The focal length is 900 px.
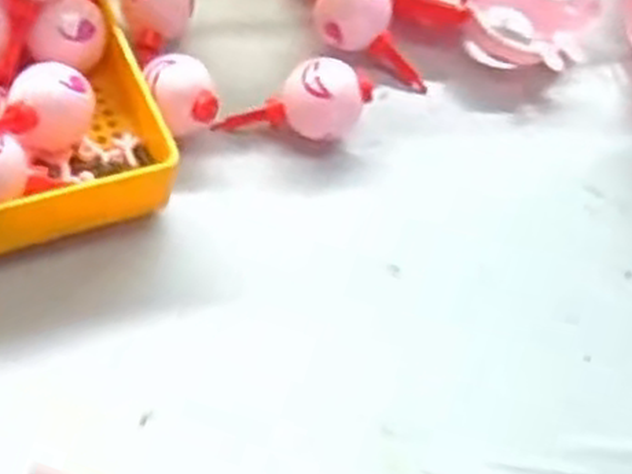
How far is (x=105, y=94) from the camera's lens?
394 mm

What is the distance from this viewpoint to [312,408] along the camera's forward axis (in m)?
0.343

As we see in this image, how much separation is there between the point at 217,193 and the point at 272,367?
0.082 m

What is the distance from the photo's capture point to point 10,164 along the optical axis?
0.321m

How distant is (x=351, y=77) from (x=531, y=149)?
90 millimetres

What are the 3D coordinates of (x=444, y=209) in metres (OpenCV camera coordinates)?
(0.051, -0.012, 0.402)

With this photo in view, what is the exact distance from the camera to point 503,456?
0.350 meters

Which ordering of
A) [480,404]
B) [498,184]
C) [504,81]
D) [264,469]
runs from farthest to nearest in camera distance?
[504,81], [498,184], [480,404], [264,469]

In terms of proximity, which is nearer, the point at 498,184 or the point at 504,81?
the point at 498,184

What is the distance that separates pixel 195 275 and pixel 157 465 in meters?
0.079

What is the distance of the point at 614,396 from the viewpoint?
373mm

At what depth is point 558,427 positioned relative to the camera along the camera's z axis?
1.185 ft

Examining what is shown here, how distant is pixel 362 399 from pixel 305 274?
0.056 m

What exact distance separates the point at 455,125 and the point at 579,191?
0.059 m

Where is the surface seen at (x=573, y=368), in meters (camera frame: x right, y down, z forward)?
(0.096, 0.051, 0.377)

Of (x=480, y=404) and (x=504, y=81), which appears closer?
(x=480, y=404)

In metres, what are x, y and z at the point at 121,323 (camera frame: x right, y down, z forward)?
(-0.076, 0.034, 0.345)

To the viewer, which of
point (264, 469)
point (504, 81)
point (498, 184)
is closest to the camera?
point (264, 469)

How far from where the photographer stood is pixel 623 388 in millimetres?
377

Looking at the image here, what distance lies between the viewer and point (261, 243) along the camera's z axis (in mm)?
377

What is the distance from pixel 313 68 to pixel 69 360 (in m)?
0.160

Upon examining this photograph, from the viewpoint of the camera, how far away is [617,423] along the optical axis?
0.367 metres

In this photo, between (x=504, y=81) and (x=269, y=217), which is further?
(x=504, y=81)
